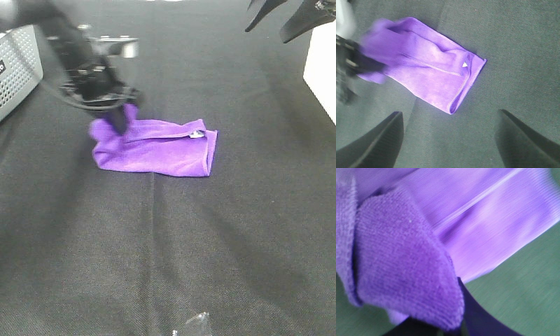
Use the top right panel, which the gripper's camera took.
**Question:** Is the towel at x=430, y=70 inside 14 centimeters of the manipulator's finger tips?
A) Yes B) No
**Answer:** B

